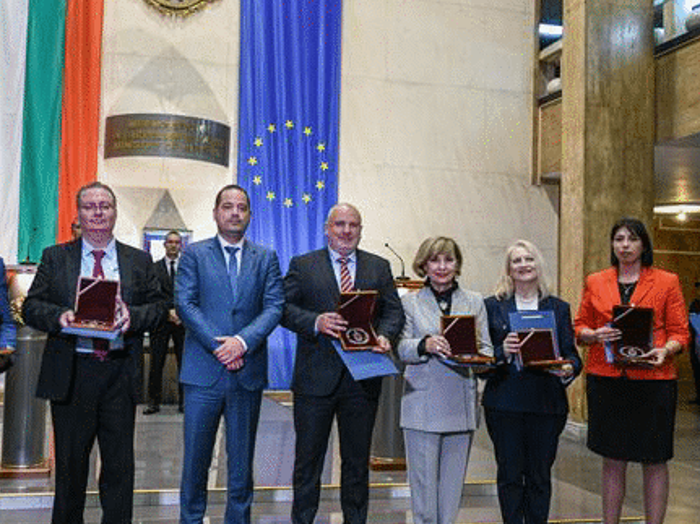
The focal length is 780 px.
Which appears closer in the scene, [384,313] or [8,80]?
[384,313]

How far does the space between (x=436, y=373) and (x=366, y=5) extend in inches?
258

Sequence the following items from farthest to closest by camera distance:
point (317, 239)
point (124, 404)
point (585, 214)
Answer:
point (317, 239), point (585, 214), point (124, 404)

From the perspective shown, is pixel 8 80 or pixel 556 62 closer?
pixel 8 80

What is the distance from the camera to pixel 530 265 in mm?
3641

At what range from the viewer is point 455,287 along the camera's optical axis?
3735 mm

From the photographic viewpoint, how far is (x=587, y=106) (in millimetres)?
7367

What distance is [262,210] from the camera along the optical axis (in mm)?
8492

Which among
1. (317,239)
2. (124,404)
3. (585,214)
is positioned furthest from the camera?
(317,239)

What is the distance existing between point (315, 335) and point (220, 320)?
43 centimetres

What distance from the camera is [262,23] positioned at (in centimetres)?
865

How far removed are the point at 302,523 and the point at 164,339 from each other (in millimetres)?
3910

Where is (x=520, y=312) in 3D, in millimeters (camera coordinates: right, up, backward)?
(761, -226, -3584)

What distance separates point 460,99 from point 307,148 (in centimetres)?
207

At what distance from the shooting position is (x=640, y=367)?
3.52 m

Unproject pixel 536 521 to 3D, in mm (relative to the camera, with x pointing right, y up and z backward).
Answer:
(858, -1203, -3700)

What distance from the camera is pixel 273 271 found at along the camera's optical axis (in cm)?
355

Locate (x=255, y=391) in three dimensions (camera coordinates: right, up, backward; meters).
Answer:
(-0.42, -0.58, -3.46)

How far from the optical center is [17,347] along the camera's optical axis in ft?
15.0

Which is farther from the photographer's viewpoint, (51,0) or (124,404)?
(51,0)

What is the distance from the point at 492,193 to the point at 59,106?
5.11 meters

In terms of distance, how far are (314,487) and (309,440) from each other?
0.22m

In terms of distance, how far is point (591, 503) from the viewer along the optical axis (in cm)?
474
